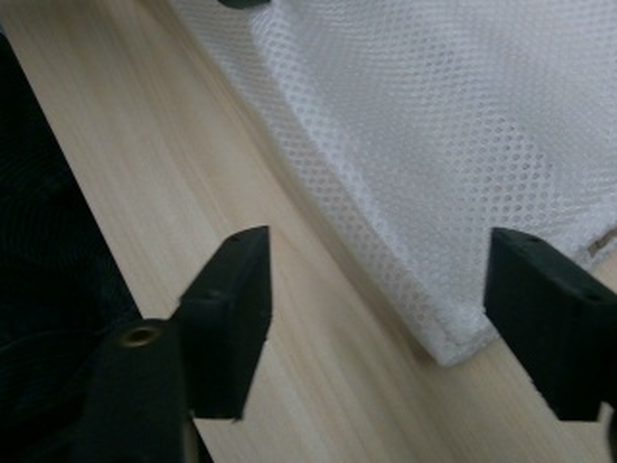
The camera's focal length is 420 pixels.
**Tell me how far into the scene the surface at column 334, row 263 sits, measured from the camera. (Unit: inches) Format: JSON**
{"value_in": 7}

**Tell me how far into the scene the cloth near column 475, row 116 sits, measured from the camera. (Unit: inches) Format: JSON**
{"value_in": 7}

**Tell me how far into the scene the surface at column 413, row 118 sits, measured from the camera. (Unit: inches) Format: JSON**
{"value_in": 7}

**Tell me how far into the scene the surface at column 45, row 240 sits, measured from the camera. (Unit: inches) Format: JSON**
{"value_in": 9}

**Tell me how far into the scene the surface at column 357, row 180 sits, measured from the camera. (Unit: inches) Format: JSON**
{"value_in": 7}

**Tell me how far into the scene the surface at column 348, row 282 sits, measured from the camera. (Unit: inches) Format: JSON**
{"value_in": 7}

**Tell me which of the surface at column 241, row 114 and the surface at column 203, row 355 is more distant from the lens. Format: JSON**
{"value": "surface at column 241, row 114"}

